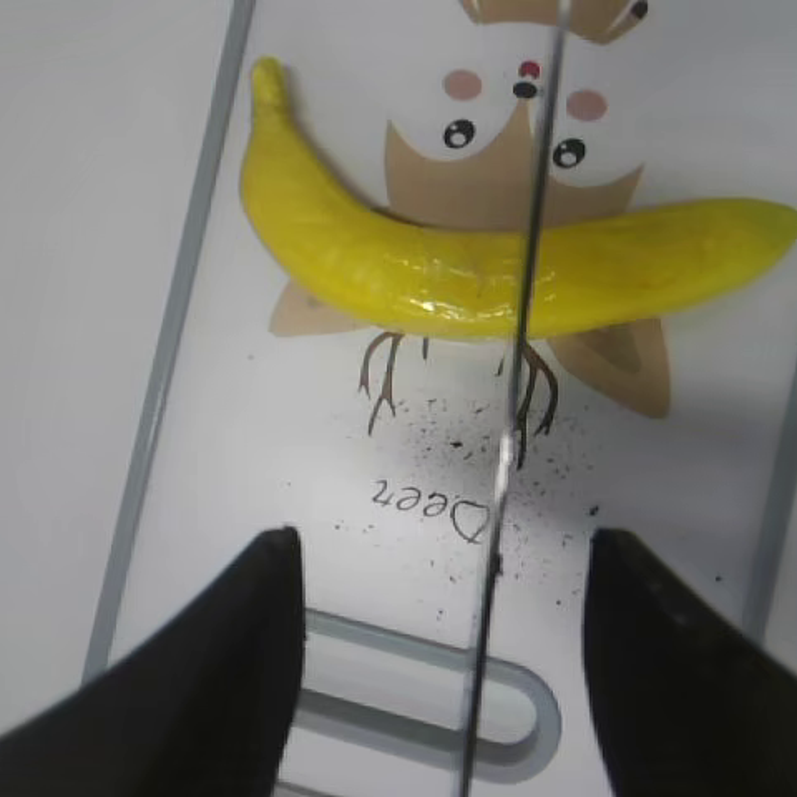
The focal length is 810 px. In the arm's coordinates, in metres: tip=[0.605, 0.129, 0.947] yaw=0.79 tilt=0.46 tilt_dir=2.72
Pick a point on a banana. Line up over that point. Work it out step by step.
Banana: pixel (646, 264)
Going straight down, the gripper lands at: (515, 500)
Gap right in the image ~ 0.041 m
Gap up in the image ~ 0.073 m
Image right, in the arm's axes = (cos(yaw), sin(yaw)) = (cos(0.79), sin(0.79)) = (0.704, 0.710)
Image up, in the arm's axes = (-sin(yaw), cos(yaw)) = (-0.710, 0.704)
Move = gap right * image right + gap up * image up = 0.041 * (0.704, 0.710) + 0.073 * (-0.710, 0.704) = (-0.023, 0.081) m
Goal = tip + move = (0.605, 0.129) + (-0.023, 0.081) = (0.582, 0.210) m
Distance to move = sqrt((-0.023)**2 + 0.081**2) = 0.084 m
Lined up already (within 0.02 m)? 0.084 >= 0.02, so no
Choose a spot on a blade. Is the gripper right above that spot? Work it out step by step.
Blade: pixel (543, 141)
Going straight down, the gripper lands at: (515, 500)
Gap right in the image ~ 0.010 m
Gap up in the image ~ 0.121 m
Image right, in the arm's axes = (cos(yaw), sin(yaw)) = (cos(0.79), sin(0.79)) = (0.704, 0.710)
Image up, in the arm's axes = (-sin(yaw), cos(yaw)) = (-0.710, 0.704)
Move = gap right * image right + gap up * image up = 0.010 * (0.704, 0.710) + 0.121 * (-0.710, 0.704) = (-0.079, 0.092) m
Goal = tip + move = (0.605, 0.129) + (-0.079, 0.092) = (0.526, 0.221) m
Distance to move = sqrt((-0.079)**2 + 0.092**2) = 0.121 m
Lined up (within 0.02 m)? 0.121 >= 0.02, so no
